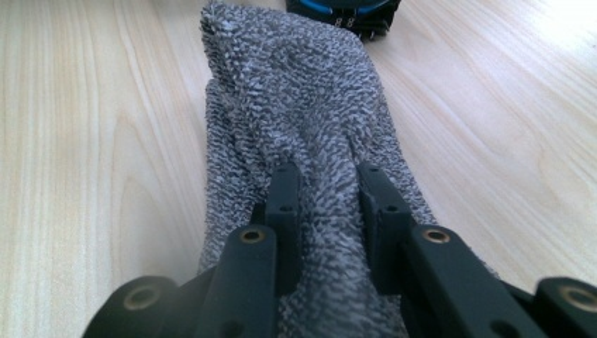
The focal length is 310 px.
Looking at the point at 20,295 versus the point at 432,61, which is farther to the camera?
the point at 432,61

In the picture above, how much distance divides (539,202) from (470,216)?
0.106 feet

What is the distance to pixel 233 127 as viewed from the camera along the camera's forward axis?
127mm

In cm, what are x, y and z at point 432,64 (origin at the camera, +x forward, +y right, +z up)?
(18.1, 8.0, 6.2)

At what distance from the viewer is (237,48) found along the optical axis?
4.53 inches

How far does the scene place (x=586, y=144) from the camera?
0.485 ft

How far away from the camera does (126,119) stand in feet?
0.526

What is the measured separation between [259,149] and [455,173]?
9.2 cm

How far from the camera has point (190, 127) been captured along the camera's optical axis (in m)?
0.157

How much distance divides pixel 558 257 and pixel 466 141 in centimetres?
6.0

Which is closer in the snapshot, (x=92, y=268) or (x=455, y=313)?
(x=455, y=313)

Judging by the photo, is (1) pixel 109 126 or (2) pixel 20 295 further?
(1) pixel 109 126

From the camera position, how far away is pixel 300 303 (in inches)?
3.03

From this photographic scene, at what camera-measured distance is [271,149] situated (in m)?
0.102

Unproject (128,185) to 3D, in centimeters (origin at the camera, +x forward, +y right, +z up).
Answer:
(13.9, -7.7, -0.8)

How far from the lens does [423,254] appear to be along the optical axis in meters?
0.063

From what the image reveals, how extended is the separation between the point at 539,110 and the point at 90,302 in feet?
0.736
